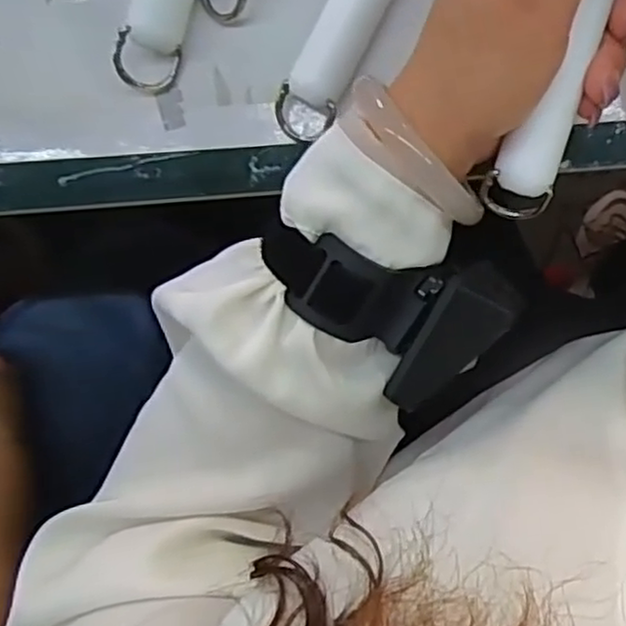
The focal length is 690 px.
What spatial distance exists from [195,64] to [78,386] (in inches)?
16.72

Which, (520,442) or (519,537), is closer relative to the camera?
(519,537)

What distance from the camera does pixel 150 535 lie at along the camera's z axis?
0.934ft

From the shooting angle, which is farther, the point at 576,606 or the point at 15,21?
the point at 15,21

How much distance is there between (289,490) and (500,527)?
0.111 meters

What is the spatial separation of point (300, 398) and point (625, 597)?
0.460ft

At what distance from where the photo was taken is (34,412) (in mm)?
636

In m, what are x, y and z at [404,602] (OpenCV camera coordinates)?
(0.025, 0.073, 0.176)

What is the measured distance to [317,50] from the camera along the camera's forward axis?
32.4cm

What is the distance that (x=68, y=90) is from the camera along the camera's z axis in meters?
0.382

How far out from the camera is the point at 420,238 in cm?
26.2

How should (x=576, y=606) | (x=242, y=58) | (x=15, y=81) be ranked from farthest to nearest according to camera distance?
(x=15, y=81) > (x=242, y=58) > (x=576, y=606)

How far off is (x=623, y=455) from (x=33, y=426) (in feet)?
1.679

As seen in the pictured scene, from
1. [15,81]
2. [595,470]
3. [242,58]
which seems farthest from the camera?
[15,81]

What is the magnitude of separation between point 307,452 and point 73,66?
8.92 inches

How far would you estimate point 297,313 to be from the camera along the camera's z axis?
27.7 cm

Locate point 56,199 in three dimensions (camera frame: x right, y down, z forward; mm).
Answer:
(-120, -58, 392)

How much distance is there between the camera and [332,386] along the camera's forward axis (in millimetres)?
282

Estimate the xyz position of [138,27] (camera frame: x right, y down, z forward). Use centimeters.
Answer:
(-7.3, -13.2, 34.6)

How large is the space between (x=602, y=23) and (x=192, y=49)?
7.92 inches

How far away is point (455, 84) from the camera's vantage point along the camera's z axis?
23.0cm

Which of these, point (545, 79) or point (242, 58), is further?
point (242, 58)

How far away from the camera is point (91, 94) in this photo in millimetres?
377
